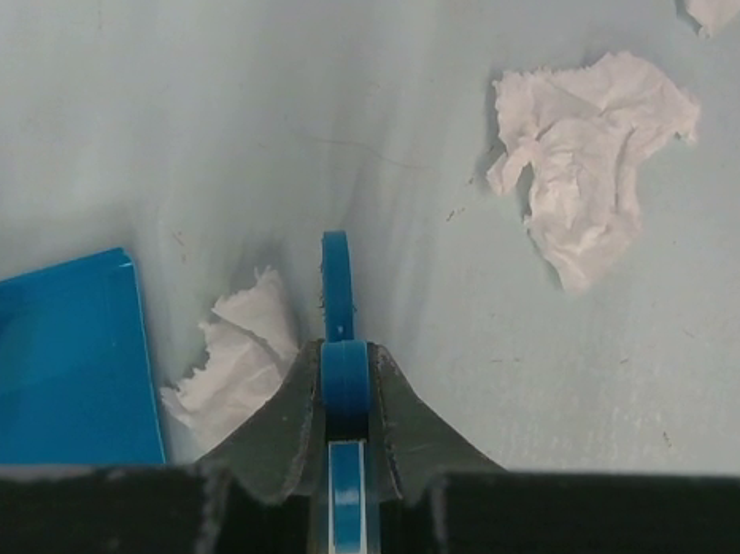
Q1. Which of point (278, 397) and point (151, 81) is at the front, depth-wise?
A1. point (278, 397)

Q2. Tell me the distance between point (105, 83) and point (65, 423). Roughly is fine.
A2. 15 centimetres

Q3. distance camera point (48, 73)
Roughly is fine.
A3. 28 centimetres

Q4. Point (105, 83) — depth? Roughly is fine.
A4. 28 centimetres

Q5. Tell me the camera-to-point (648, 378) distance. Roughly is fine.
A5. 24 centimetres

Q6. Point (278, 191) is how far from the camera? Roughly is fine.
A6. 26 centimetres

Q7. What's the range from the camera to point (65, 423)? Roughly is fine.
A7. 26 centimetres

